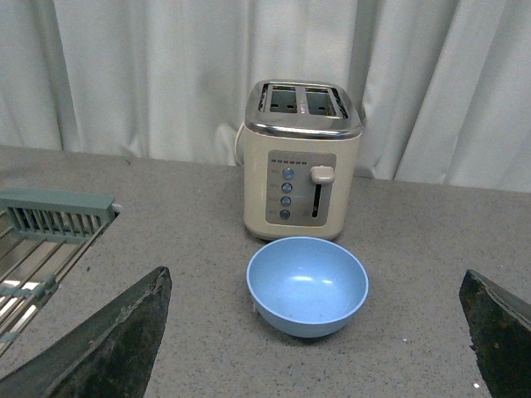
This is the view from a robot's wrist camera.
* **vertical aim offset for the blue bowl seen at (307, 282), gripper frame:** down 231 mm
